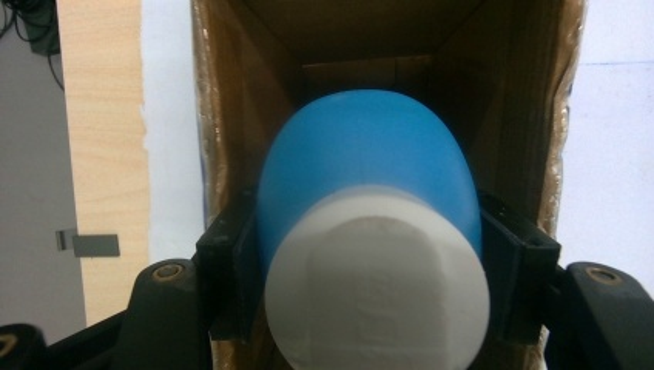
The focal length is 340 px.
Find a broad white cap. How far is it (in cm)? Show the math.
Pixel: (378, 289)
Edges: (267, 279), (483, 276)
Apparent size = sqrt((483 - 267)^2 + (279 - 276)^2) = 216 px
True size: about 3.9 cm
Depth = focal length * true size / apparent size = 340 * 3.9 / 216 = 6.1 cm
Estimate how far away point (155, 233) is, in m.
0.302
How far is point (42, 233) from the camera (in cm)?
111.8
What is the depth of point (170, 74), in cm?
28.0
